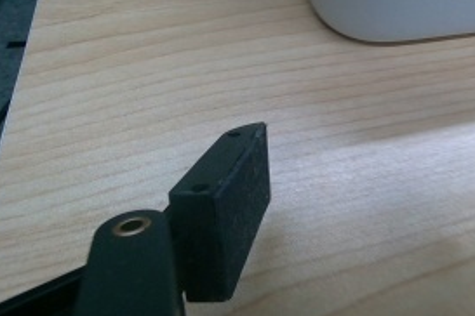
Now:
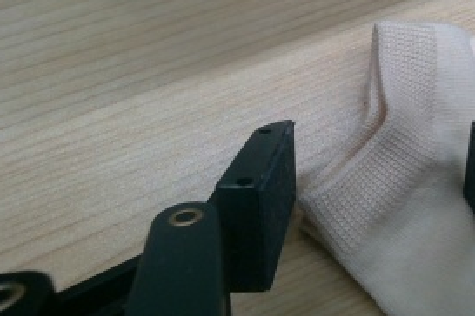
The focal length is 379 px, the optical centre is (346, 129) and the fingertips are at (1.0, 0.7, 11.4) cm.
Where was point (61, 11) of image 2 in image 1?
[299, 50]
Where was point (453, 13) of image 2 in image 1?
out of view
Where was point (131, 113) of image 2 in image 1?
[371, 157]
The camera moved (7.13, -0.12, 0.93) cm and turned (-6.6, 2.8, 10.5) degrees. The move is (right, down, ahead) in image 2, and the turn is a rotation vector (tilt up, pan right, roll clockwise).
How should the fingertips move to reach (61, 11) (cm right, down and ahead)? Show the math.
Match in image 1: (299, 50)
Lens distortion: small
Without the rotation = (299, 50) rotated by (6.6, -2.8, -10.5) degrees = (260, 15)
Shift in x = 260 - 61 = 199 px
Pixels from centre = 260 - 346 = -86 px
Depth = (focal length × move right - pixels from centre × move ahead) / shift = (379 × 7.13 - (-86) × 0.93) / 199 = (2702.27 - (-79.98)) / 199 = 2782.25 / 199 = 14.0 cm
Right of the camera ≈ -10.7 cm
Down from the camera ≈ -4.4 cm
Offset = (right, down, depth) - fingertips = (-10.7, -4.4, 14.0) - (1.0, 0.7, 11.4) = (-11.7, -5.1, 2.6) cm
If I closed now, would that point be between the fingertips? no
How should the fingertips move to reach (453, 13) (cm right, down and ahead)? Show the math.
Match in image 1: out of view, so can't triangulate
Depth by eye ≈ 14.4 cm
Right of the camera = (x - centre x) × depth / focal length = (453 - 346) × 14.4 / 379 = 4.1 cm
Down from the camera = (y - centre y) × depth / focal length = (13 - 129) × 14.4 / 379 = -4.4 cm
Offset = (right, down, depth) - fingertips = (4.1, -4.4, 14.4) - (1.0, 0.7, 11.4) = (3.1, -5.1, 3.0) cm
If I closed now, would that point be between the fingertips? no
